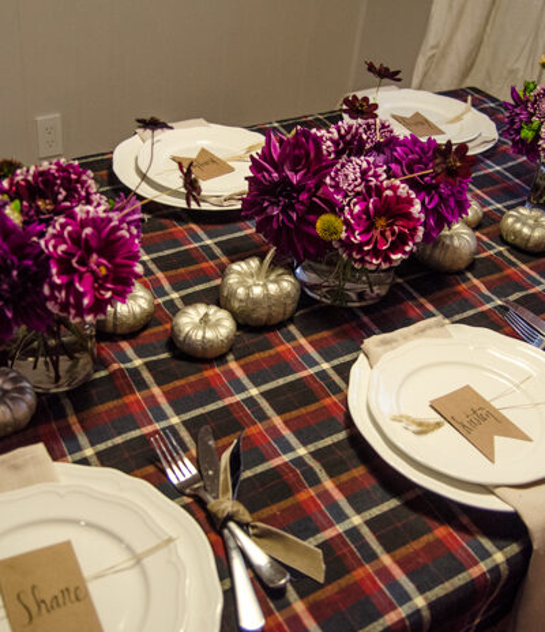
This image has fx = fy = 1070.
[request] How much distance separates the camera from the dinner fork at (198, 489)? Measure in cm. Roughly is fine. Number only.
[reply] 107
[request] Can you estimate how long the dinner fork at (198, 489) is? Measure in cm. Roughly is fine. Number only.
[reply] 20
